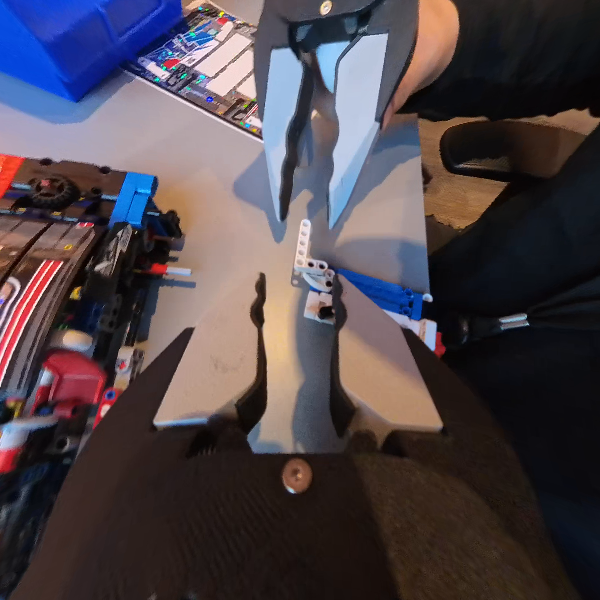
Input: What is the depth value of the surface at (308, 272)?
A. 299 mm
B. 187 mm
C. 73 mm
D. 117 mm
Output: B. 187 mm
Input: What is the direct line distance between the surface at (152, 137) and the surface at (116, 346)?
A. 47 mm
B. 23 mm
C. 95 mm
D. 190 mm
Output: D. 190 mm
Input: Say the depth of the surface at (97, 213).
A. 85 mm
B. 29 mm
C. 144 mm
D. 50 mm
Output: C. 144 mm
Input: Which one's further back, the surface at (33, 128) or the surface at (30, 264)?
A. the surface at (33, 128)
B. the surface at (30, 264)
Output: A. the surface at (33, 128)
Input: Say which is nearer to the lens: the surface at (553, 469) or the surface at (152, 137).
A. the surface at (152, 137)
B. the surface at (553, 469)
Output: B. the surface at (553, 469)
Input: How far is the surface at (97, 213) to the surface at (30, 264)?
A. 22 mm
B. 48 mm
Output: B. 48 mm
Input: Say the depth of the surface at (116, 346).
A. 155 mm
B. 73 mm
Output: A. 155 mm
